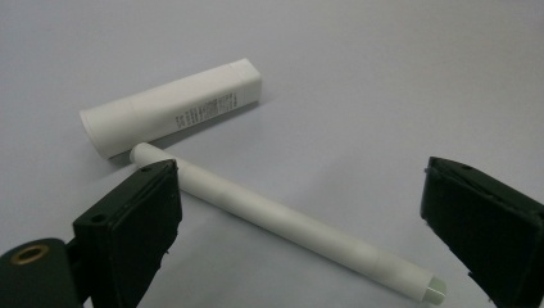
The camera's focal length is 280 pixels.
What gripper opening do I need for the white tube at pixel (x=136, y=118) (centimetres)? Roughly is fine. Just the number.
2
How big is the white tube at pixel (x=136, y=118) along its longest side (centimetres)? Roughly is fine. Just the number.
9
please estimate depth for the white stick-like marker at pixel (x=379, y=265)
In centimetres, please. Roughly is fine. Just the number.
11
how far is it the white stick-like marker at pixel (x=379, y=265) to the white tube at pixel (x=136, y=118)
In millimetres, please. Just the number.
124
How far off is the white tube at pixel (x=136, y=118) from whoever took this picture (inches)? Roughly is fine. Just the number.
5
